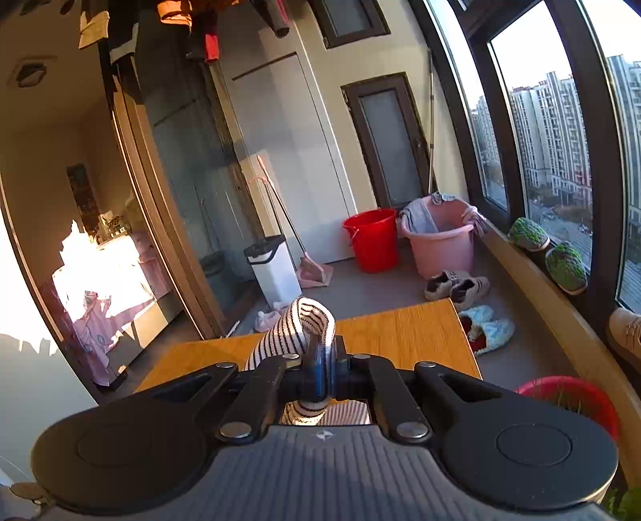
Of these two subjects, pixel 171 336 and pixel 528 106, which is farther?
pixel 171 336

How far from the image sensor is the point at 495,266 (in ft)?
4.312

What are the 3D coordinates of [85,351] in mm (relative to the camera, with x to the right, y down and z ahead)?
(-1220, 400, 1117)

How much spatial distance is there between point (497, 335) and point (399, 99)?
1491 millimetres

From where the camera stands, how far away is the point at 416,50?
4.686 feet

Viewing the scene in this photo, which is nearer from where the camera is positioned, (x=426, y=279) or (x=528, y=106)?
(x=528, y=106)

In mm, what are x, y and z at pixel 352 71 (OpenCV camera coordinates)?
(177, -1274, 1581)

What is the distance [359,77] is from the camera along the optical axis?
1594mm

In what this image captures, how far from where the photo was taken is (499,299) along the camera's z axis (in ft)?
3.590

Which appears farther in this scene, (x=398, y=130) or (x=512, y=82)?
(x=398, y=130)

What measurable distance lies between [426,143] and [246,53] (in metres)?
1.363

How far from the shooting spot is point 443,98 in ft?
5.044

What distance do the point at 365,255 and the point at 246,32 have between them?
5.742ft

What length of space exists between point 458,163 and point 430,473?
2.001 meters

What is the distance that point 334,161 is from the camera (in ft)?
6.052

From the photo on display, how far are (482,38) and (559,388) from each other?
49.70 inches

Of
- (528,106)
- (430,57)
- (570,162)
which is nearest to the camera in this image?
(570,162)

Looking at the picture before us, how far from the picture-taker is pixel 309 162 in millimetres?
1867

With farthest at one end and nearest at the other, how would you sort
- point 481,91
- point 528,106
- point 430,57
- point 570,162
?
point 430,57, point 481,91, point 528,106, point 570,162

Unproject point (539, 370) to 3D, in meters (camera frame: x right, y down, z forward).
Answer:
(0.663, 0.302, 0.710)

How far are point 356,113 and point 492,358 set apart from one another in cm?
159.5

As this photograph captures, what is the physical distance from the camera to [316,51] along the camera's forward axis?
154.9cm

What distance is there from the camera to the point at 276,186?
1.941m
